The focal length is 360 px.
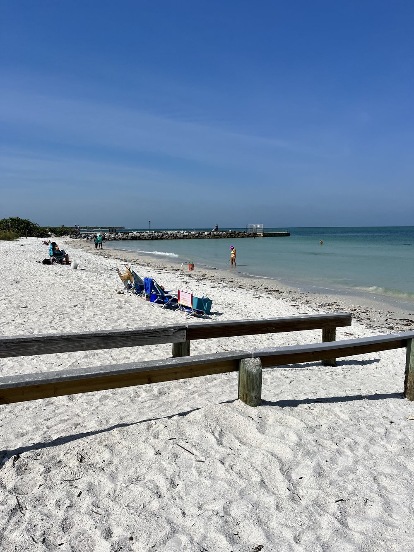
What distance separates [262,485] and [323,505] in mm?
370

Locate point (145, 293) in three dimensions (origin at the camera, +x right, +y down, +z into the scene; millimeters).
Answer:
(-1640, 472, 9500)

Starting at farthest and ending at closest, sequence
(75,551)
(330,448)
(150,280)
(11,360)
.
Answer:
(150,280) → (11,360) → (330,448) → (75,551)

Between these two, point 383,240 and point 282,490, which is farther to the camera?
point 383,240

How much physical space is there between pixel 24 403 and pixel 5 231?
35706 mm

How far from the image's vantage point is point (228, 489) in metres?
2.21

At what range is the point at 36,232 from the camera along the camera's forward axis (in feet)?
155

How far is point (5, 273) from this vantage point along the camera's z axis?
1239 centimetres

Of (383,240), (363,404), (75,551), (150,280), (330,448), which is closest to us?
(75,551)

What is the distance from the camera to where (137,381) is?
269 centimetres

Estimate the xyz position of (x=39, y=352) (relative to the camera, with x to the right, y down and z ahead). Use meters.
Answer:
(-1.52, 0.69, 3.27)

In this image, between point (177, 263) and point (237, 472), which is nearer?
point (237, 472)

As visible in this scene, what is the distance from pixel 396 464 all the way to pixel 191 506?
154cm

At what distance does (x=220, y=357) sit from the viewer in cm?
295

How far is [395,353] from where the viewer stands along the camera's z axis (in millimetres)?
6207

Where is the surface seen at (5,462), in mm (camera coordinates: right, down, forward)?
(-1331, 1228, 2363)

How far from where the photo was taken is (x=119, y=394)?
375cm

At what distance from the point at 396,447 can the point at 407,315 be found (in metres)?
8.50

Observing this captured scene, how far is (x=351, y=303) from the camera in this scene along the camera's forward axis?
1148 cm

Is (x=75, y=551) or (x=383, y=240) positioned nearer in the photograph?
(x=75, y=551)

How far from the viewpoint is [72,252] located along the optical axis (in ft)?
86.8

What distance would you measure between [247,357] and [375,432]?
122cm

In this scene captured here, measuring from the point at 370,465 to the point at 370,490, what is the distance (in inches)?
10.5
